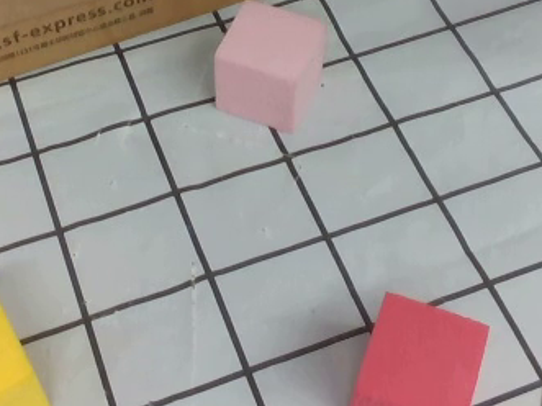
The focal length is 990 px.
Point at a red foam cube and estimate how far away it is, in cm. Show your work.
Position in the image: (418, 375)
Endpoints: (364, 360), (472, 396)
Apparent span = √((472 − 364)² + (396 − 360)²) = 114 px
Real span ≈ 3.5 cm
Depth = focal length × real span ÷ apparent span = 990 × 3.5 ÷ 114 = 30.4 cm
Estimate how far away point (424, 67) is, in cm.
44.0
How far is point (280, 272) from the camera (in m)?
0.380
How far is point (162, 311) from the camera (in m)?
0.371
